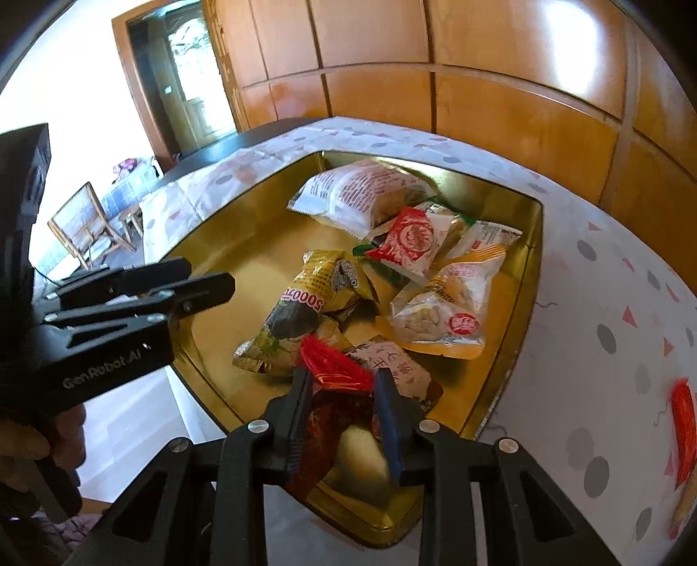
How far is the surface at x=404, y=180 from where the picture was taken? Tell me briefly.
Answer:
The depth is 9 inches.
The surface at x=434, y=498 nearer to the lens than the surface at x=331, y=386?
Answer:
yes
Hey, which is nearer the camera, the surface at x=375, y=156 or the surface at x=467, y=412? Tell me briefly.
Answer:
The surface at x=467, y=412 is the nearer one.
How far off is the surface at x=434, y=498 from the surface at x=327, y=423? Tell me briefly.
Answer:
~3 inches
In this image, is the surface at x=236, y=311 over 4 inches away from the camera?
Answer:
yes
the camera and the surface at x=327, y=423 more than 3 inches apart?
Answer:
yes
